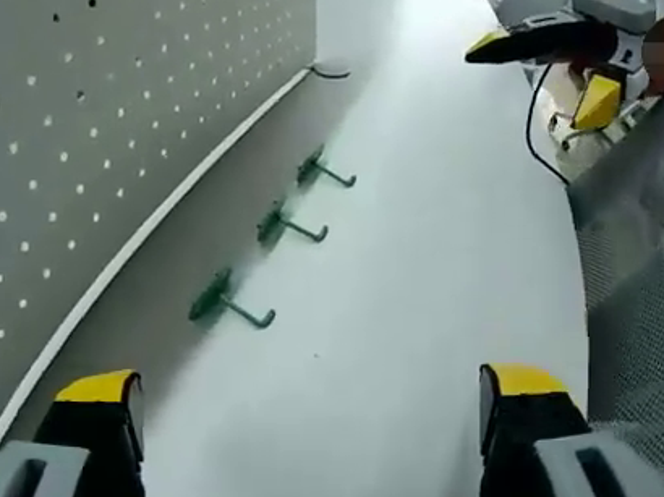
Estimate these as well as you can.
point (276,261) z-depth:
23.9 centimeters.
sensor-to-point (485,70) distance:
50.8 centimeters.
distance point (178,300) to point (485,70):
59.4 centimeters.
lens-to-point (178,300) distance:
21.3 centimeters.
depth at point (57,369):
16.6 centimeters.
